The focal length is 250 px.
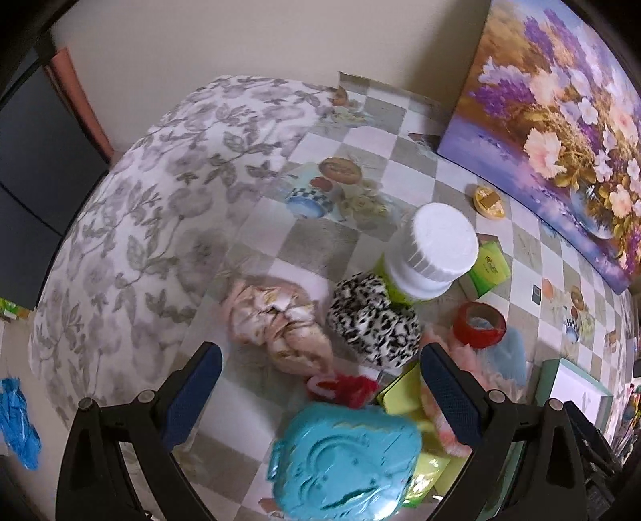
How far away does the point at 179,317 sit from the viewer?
0.690ft

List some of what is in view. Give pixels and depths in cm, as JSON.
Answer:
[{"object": "teal plastic case", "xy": [348, 460], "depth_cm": 10.3}, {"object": "pink satin scrunchie", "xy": [280, 325], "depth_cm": 18.9}, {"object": "black-and-white spotted scrunchie", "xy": [372, 320], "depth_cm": 17.5}, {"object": "red scrunchie", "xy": [341, 388], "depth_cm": 16.5}]

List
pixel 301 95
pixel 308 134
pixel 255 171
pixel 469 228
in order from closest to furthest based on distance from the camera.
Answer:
1. pixel 469 228
2. pixel 255 171
3. pixel 308 134
4. pixel 301 95

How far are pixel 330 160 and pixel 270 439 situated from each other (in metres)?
0.308

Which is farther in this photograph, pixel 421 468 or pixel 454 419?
pixel 421 468

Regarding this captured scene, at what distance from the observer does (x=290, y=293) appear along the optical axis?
20.7 centimetres

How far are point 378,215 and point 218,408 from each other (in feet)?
0.820

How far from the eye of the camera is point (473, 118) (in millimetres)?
228

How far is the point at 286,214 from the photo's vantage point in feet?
0.823

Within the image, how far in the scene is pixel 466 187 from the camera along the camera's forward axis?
27.8 cm

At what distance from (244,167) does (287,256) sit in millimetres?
136

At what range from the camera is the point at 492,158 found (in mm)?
254

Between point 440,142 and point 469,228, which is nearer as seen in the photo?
point 469,228

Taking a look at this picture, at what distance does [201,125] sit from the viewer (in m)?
0.307

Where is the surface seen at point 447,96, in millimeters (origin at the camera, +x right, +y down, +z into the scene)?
(218, -305, 294)

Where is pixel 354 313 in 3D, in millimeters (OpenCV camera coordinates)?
(27, 29, 183)

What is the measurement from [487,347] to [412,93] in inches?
13.71

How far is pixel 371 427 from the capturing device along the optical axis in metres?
0.111
